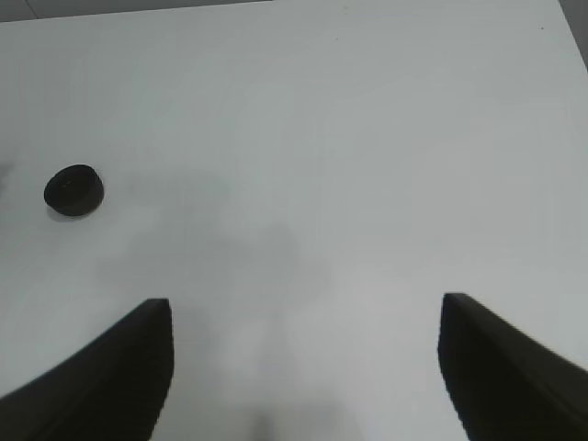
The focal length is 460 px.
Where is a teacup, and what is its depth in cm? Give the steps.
Pixel: (74, 190)
Opposite edges: (56, 210), (95, 171)
Span in pixels = sqrt((95 - 56)^2 + (210 - 171)^2) = 55 px
Physical span ≈ 4.8 cm
Distance from the camera = focal length * physical span / span in pixels = 460 * 4.8 / 55 = 40.1 cm
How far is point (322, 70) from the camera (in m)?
0.512
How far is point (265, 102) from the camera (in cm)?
49.1
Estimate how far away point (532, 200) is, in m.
0.397
